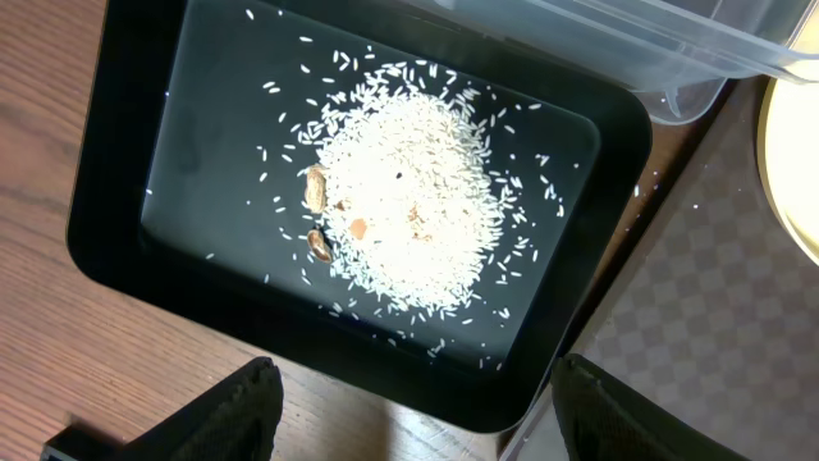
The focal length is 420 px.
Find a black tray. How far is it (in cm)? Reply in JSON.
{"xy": [141, 242], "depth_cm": 26.8}
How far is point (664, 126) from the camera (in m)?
0.223
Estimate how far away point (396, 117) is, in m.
0.235
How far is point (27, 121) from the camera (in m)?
0.265
